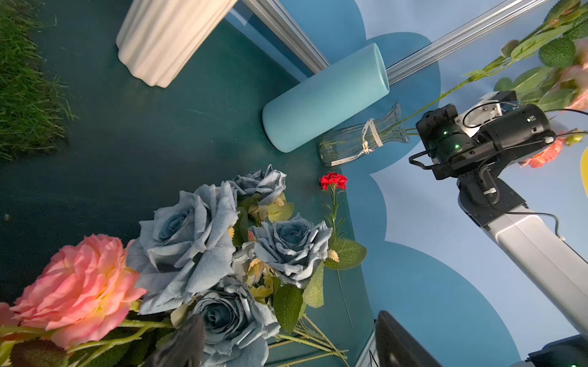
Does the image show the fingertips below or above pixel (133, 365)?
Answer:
above
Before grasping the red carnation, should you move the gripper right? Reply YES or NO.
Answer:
YES
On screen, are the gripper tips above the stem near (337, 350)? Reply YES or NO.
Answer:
YES
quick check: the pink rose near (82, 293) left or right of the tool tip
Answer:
left
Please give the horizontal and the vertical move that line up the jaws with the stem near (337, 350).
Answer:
right: 10.1 centimetres and down: 37.6 centimetres
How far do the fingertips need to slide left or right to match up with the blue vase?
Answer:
right: 7.2 centimetres
